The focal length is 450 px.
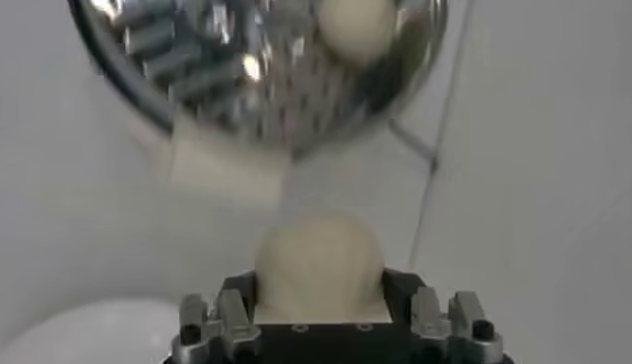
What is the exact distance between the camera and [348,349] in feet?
0.50

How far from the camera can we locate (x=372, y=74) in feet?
1.31

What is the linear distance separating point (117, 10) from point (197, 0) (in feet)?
0.21

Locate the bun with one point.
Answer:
[318,262]

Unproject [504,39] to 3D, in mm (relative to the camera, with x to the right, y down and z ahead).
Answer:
(293, -221, 697)

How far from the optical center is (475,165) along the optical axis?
0.66 metres

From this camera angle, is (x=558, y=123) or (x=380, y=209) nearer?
(x=380, y=209)

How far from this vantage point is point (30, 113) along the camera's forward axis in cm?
42.8

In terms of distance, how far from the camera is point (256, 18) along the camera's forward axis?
37.8 cm

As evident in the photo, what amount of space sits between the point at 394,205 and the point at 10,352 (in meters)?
0.45

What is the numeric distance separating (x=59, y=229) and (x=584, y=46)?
84.2 cm

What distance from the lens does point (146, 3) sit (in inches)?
13.32

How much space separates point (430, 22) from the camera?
0.37m

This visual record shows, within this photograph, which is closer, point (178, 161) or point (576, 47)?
point (178, 161)

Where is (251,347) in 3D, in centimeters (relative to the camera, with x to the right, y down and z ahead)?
(-2.2, 5.5, 14.8)

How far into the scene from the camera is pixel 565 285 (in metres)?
0.72

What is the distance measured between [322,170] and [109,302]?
11.05 inches
